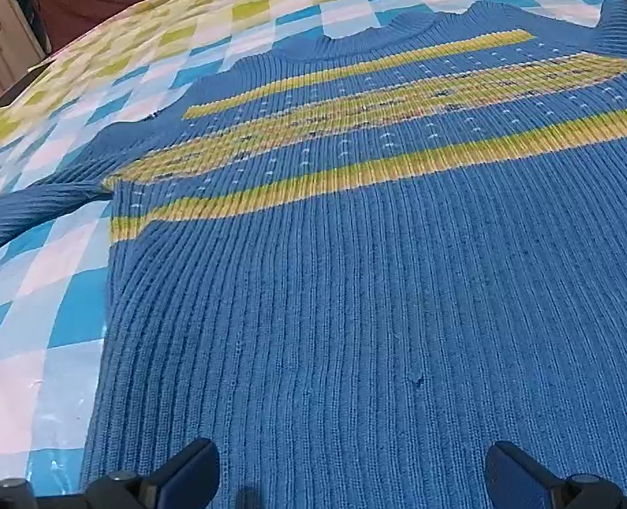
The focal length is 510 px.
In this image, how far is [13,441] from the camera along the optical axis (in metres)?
0.213

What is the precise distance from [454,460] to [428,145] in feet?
0.560

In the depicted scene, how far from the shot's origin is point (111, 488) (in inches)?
3.51

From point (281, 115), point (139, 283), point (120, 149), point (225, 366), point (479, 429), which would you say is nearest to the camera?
point (479, 429)

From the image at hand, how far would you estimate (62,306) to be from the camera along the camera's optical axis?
269 millimetres

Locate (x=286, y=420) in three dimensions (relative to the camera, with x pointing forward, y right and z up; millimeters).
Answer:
(176, -10, -59)

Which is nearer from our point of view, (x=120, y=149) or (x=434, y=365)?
(x=434, y=365)

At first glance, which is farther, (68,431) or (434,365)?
(68,431)

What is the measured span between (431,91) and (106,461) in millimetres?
278

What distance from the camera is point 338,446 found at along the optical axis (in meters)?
0.162

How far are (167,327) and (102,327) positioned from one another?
0.186ft

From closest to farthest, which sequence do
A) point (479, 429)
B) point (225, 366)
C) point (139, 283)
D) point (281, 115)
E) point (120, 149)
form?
point (479, 429), point (225, 366), point (139, 283), point (281, 115), point (120, 149)

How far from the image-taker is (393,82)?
0.342 metres

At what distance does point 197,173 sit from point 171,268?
3.99 inches

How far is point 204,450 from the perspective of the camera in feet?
0.428

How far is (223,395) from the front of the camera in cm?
19.3

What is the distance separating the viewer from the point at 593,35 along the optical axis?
1.048 feet

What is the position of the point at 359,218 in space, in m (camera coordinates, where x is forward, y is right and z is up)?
(0.236, 0.021, 0.017)

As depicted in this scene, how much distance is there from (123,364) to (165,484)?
0.344 ft

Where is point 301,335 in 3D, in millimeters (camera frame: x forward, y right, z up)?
(202, -5, -32)

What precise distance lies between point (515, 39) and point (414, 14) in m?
0.115

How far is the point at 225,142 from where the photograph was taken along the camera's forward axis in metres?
0.347

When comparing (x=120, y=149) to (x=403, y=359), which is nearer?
(x=403, y=359)
